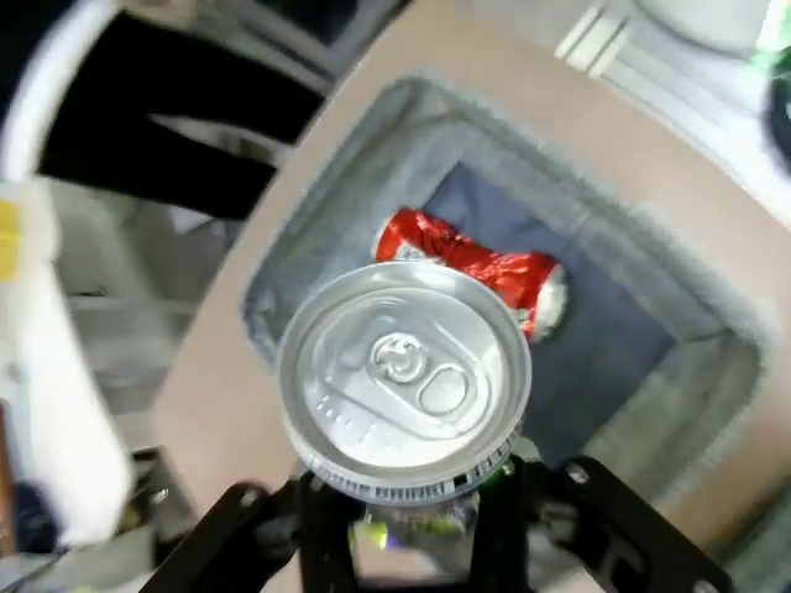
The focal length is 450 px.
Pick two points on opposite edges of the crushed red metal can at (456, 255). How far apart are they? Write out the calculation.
True span ~ 12.8 cm
Edges: (389, 221), (564, 310)
Span in pixels = sqrt((564 - 389)**2 + (310 - 221)**2) = 196 px
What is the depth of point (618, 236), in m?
0.26
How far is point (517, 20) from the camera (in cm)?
45.1
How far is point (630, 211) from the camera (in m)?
0.20
